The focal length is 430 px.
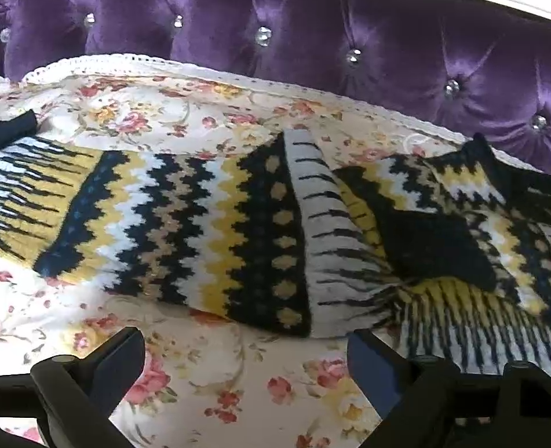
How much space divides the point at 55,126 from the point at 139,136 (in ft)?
0.224

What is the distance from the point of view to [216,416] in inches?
6.75

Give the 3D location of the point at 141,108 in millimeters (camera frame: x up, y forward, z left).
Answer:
(96, 336, 109)

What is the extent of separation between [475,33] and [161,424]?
388 millimetres

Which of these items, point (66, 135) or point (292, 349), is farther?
point (66, 135)

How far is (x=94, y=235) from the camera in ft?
0.744

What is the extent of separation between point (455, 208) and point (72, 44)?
41.3 centimetres

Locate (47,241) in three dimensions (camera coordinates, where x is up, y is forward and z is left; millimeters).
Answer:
(-9, 216, 126)

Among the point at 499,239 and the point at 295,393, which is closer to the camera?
the point at 295,393

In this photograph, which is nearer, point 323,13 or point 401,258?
point 401,258

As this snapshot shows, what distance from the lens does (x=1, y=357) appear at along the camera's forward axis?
16.7cm

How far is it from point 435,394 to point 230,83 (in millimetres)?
355

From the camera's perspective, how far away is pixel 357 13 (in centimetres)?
36.6

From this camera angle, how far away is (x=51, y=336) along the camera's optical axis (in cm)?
18.2

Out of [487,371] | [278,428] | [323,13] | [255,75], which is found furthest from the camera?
[255,75]

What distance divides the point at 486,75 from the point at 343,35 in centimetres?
14.0

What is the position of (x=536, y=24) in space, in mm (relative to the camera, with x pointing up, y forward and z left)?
(190, 324, -251)

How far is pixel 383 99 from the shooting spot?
0.393 meters

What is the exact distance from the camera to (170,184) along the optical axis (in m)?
0.269

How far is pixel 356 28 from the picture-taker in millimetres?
372

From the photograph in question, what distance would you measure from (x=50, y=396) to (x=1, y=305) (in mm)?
147

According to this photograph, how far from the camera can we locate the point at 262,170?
0.886ft

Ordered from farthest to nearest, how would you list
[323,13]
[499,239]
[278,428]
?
[323,13] → [499,239] → [278,428]
